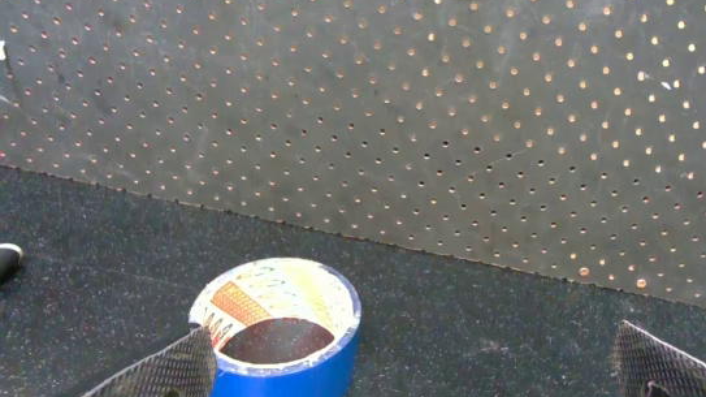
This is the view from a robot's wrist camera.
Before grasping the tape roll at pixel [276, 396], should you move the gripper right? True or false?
False.
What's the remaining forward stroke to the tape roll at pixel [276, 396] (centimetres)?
6.7 centimetres.
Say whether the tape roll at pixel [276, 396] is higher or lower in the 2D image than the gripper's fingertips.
Lower.
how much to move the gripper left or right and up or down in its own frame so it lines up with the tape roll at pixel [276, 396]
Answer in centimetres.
Left 7.1 centimetres, then down 11.4 centimetres.
